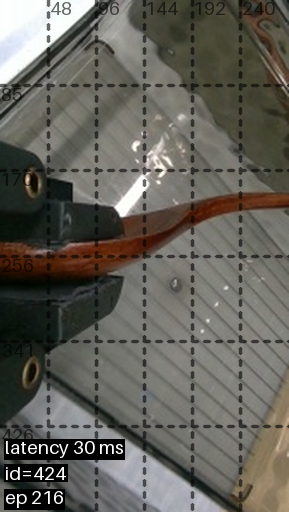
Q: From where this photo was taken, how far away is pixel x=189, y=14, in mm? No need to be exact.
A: 161 mm
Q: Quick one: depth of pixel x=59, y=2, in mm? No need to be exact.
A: 184 mm
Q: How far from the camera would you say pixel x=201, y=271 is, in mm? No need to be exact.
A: 233 mm
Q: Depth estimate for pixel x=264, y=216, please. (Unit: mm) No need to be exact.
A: 256 mm
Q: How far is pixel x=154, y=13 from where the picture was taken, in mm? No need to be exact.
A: 167 mm
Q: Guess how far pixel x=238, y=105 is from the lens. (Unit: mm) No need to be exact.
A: 203 mm
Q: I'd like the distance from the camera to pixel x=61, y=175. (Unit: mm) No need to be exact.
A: 185 mm
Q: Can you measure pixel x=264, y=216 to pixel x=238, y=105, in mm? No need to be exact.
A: 82 mm
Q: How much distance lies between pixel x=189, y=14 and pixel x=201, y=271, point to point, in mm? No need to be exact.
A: 138 mm
